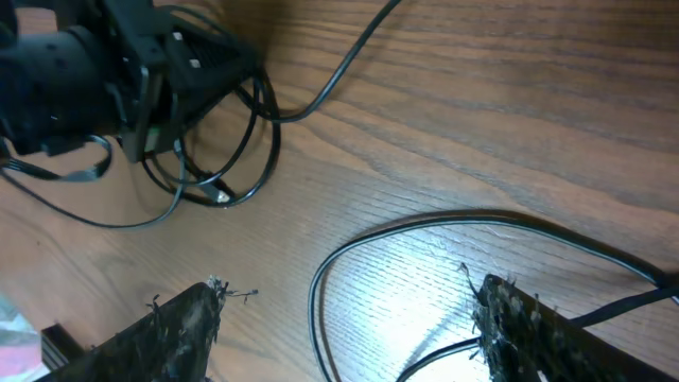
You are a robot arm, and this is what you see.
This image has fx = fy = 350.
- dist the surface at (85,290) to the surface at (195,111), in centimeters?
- 42.2 centimeters
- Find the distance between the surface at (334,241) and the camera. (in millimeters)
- 250 millimeters
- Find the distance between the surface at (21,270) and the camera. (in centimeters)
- 61.2 centimeters
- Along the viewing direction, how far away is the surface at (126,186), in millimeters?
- 391 millimeters
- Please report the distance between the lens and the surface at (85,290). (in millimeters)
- 485 millimeters
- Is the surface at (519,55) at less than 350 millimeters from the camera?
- yes
